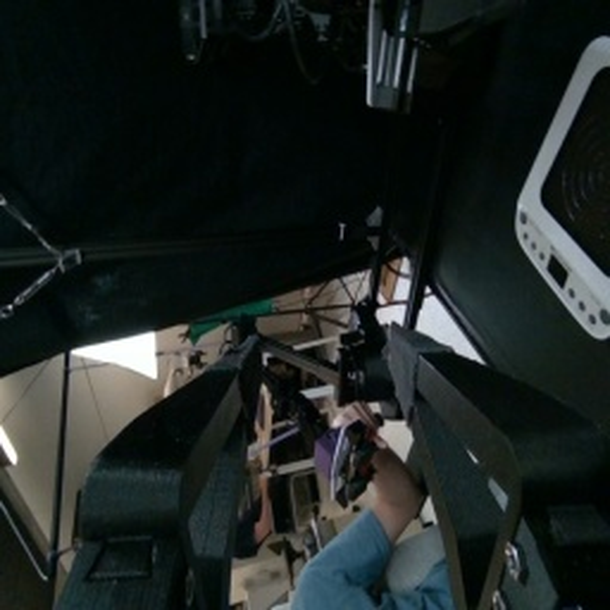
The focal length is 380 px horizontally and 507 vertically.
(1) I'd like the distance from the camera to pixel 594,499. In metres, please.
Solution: 0.071 metres
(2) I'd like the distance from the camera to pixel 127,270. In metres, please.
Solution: 0.757 metres
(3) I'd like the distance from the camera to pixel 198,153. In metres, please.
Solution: 0.722 metres
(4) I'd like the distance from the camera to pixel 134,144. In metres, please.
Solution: 0.670 metres
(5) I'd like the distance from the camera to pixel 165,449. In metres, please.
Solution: 0.077 metres
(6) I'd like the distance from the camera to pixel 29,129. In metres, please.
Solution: 0.599 metres
